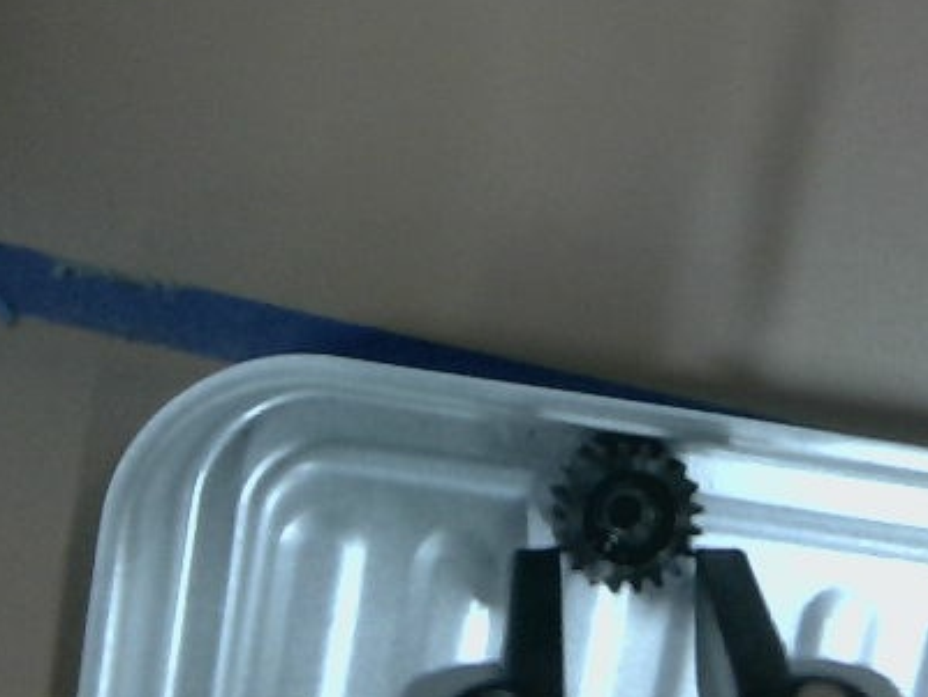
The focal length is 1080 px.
- The ribbed metal tray located at (315, 519) is where the small black toothed bearing gear has to end up. Which way does it move, left or right?
= left
- Looking at the gripper camera image, is the small black toothed bearing gear narrower than 1cm? Answer yes or no.
= No
